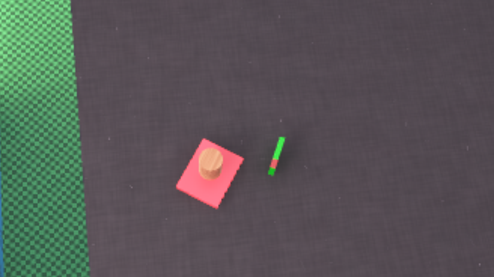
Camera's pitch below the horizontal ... 69 degrees
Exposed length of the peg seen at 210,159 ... 2.0 inches
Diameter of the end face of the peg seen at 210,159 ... 1.5 inches
